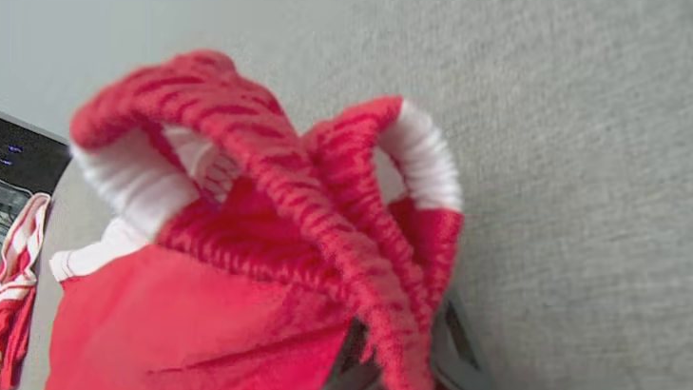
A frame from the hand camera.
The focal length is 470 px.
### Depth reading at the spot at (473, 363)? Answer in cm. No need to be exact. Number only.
8

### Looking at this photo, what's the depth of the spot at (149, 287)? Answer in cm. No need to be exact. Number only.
20

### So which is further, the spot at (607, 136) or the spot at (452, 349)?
spot at (607, 136)

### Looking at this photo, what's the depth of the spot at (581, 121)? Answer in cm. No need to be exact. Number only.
11

